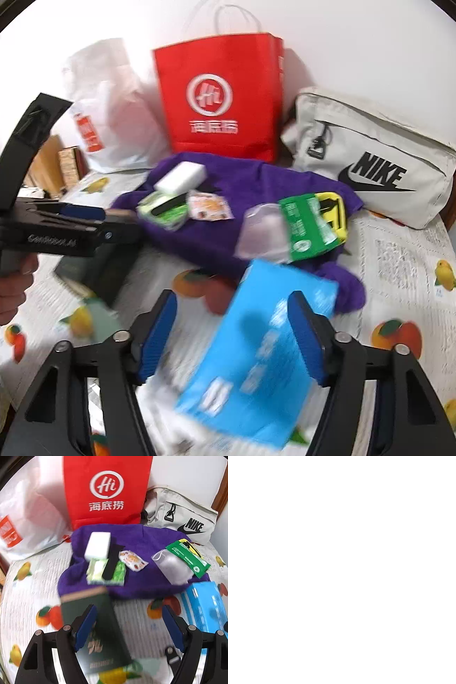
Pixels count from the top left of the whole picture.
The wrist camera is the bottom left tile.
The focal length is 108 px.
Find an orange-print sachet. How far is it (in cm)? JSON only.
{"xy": [131, 560], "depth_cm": 24.2}
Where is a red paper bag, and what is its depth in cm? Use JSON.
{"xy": [105, 491], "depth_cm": 20.7}
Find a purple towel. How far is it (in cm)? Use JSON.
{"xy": [145, 543], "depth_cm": 30.1}
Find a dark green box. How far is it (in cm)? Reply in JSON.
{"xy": [95, 628], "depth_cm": 12.2}
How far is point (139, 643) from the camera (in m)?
0.174
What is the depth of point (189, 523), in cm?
30.1
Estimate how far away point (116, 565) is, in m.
0.223
